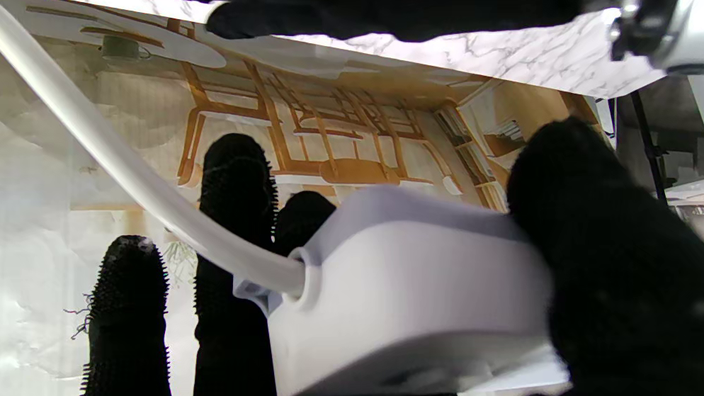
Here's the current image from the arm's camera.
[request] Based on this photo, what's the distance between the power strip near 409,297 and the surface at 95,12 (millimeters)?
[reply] 820 millimeters
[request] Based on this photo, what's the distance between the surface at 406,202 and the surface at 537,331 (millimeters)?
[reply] 31 millimeters
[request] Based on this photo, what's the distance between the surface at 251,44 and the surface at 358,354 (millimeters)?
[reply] 804 millimeters
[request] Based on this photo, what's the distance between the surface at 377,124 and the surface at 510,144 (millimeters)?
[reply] 514 millimeters
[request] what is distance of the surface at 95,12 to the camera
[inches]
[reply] 25.8 inches
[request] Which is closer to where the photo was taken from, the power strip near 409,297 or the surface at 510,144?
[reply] the power strip near 409,297
